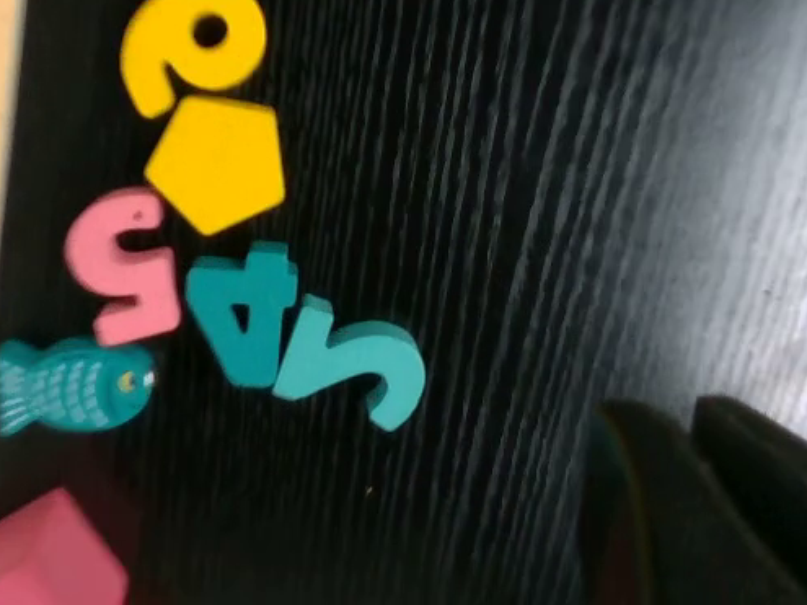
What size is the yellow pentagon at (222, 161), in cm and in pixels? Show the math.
Physical size ≈ 3.3 cm
Endpoints: (145, 171), (279, 155)
Size in the image = √((279 - 145)² + (171 - 155)²) = 135 px
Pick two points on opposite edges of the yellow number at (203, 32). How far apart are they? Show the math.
Physical size ≈ 3.6 cm
Endpoints: (121, 65), (260, 11)
Size in the image = √((260 - 121)² + (65 - 11)²) = 149 px
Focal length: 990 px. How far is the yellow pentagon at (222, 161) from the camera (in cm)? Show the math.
Depth = focal length × physical size / size in the image = 990 × 3.3 / 135 = 24.2 cm
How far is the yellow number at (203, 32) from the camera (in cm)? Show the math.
Depth = focal length × physical size / size in the image = 990 × 3.6 / 149 = 23.9 cm
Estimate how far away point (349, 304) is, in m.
0.25
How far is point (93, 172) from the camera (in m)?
0.25
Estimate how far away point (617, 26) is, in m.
0.24
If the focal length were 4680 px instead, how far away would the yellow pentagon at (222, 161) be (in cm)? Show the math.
Depth = focal length × physical size / size in the image = 4680 × 3.3 / 135 = 114.4 cm
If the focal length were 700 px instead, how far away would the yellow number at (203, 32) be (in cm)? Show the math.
Depth = focal length × physical size / size in the image = 700 × 3.6 / 149 = 16.9 cm
